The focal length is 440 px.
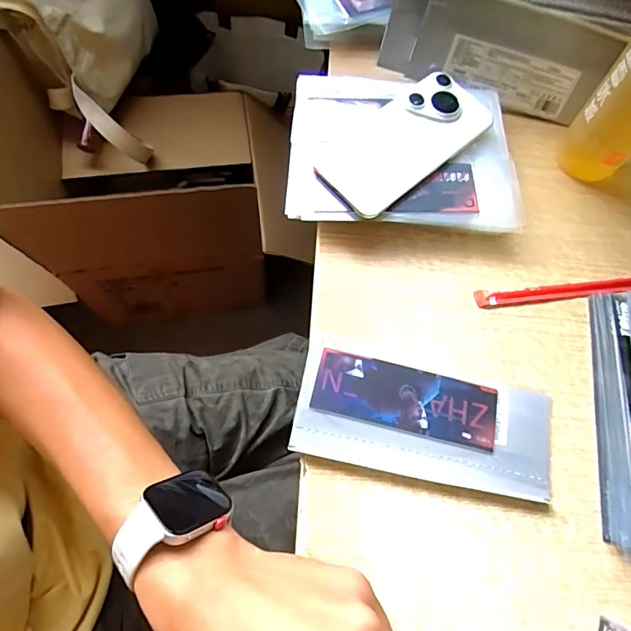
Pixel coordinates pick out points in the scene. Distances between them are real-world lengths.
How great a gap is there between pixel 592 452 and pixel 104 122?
0.965 metres

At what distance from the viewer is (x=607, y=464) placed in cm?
32.3

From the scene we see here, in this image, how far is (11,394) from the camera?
0.873 feet

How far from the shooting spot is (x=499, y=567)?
29.8 centimetres

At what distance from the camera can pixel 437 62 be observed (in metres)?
0.409

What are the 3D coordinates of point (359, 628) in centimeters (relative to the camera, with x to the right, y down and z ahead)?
(1.9, 13.7, 19.3)

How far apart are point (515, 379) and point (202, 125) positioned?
0.878 metres

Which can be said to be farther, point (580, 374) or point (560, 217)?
point (560, 217)

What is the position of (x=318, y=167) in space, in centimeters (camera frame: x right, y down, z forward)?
(0.2, -12.2, 36.3)

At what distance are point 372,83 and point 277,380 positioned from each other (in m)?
0.318

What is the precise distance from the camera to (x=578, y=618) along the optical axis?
291 mm

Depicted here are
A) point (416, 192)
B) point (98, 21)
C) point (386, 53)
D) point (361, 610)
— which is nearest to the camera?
point (361, 610)

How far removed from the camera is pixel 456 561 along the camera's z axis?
29.8 cm

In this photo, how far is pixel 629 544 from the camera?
294mm

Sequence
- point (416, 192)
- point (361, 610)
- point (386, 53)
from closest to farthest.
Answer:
1. point (361, 610)
2. point (416, 192)
3. point (386, 53)

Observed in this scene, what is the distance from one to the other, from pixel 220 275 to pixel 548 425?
734 millimetres

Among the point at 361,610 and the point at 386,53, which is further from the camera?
the point at 386,53

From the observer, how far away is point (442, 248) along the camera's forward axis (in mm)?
375

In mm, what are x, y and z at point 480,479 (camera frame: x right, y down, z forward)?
(117, 116, 311)

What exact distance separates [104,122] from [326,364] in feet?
2.663

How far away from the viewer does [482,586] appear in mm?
293

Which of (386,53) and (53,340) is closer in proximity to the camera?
(53,340)

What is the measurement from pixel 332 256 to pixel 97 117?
75.3cm
